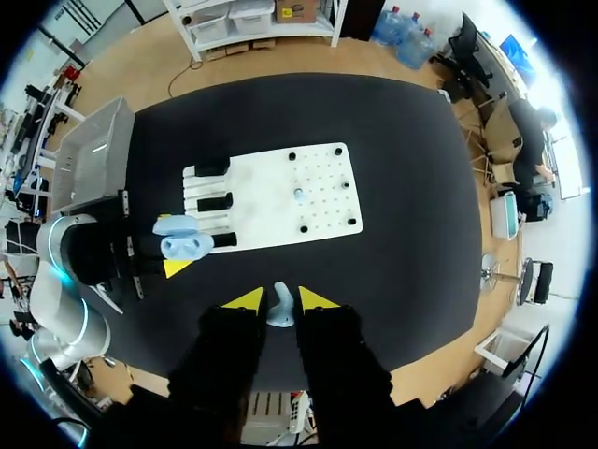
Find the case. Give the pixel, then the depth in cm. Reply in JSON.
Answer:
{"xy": [184, 245], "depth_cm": 15.8}

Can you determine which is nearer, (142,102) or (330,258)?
(330,258)

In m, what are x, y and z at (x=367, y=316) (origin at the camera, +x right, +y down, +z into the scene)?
(0.149, 0.183, 0.313)

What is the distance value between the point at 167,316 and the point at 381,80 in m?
0.698

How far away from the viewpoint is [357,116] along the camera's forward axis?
0.334 meters

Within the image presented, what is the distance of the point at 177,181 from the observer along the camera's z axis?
328mm

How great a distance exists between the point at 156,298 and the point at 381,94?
644mm

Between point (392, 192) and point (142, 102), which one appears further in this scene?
point (142, 102)

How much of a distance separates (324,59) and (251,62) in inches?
22.04

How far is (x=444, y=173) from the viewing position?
329 mm

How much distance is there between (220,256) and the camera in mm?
319

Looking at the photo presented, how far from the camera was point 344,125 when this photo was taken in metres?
0.333

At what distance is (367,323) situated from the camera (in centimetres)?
31.2

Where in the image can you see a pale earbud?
[281,305]

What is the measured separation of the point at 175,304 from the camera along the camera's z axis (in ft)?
1.026

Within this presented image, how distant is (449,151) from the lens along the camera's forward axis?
13.10 inches

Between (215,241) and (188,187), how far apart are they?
0.114 meters

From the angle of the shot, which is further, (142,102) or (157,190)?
(142,102)

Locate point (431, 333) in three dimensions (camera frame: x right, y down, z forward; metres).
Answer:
(0.331, 0.266, 0.305)
